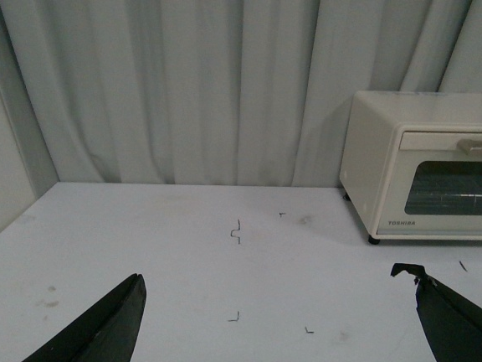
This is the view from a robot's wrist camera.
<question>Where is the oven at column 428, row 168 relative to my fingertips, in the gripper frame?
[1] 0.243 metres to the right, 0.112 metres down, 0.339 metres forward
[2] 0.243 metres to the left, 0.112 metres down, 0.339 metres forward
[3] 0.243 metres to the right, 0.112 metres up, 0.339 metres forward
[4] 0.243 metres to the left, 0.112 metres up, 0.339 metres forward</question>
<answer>1</answer>
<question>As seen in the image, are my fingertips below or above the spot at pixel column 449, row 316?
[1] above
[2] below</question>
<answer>1</answer>
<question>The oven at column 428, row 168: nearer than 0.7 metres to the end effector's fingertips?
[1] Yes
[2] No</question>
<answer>1</answer>
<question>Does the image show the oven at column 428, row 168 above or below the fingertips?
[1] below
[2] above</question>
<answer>2</answer>
